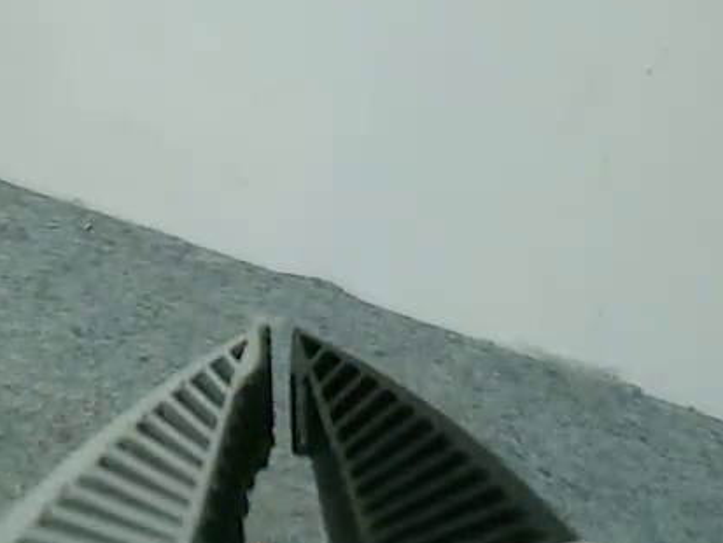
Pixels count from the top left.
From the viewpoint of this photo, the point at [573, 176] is 455 mm away.
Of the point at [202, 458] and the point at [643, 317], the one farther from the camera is the point at [643, 317].
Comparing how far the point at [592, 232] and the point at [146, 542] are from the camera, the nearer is the point at [146, 542].
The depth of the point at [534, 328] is 503 mm.
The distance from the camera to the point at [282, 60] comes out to 450 mm.
